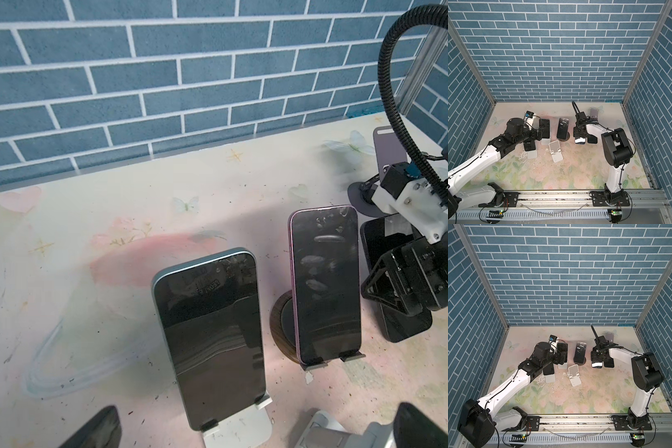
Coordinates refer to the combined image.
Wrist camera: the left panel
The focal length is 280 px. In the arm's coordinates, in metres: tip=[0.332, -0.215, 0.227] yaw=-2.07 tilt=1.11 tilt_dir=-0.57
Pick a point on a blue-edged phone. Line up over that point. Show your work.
Blue-edged phone: pixel (212, 336)
Where the gripper would land: (223, 447)
Gap right in the image ~ -0.019 m
Gap up in the image ~ 0.056 m
Image right, in the arm's axes = (cos(yaw), sin(yaw)) = (cos(-2.07), sin(-2.07)) = (-0.479, -0.878)
Image up, in the arm's axes = (-sin(yaw), cos(yaw)) = (0.878, -0.479)
Move = gap right * image right + gap up * image up = -0.019 * (-0.479, -0.878) + 0.056 * (0.878, -0.479) = (0.058, -0.010) m
Target = tip + move = (0.332, -0.215) + (0.058, -0.010) = (0.390, -0.225) m
Distance to move = sqrt(0.058**2 + (-0.010)**2) = 0.059 m
Lined up already (within 0.02 m)? 0.059 >= 0.02, so no
